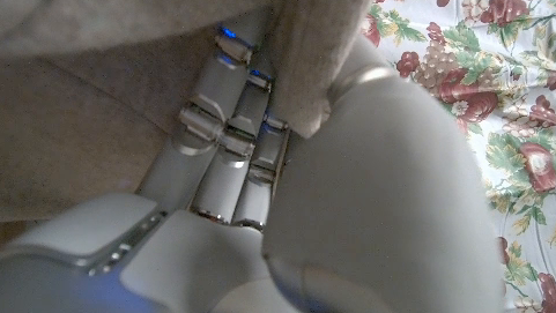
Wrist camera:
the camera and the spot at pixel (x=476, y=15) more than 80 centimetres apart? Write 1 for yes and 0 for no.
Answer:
0
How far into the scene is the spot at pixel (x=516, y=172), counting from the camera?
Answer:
47.3 centimetres, roughly.
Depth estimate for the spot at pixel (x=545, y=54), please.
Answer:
Its depth is about 50.6 centimetres.
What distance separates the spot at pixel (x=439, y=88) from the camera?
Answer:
Approximately 50.0 centimetres.
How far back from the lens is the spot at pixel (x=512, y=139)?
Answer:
That's 49.7 centimetres.
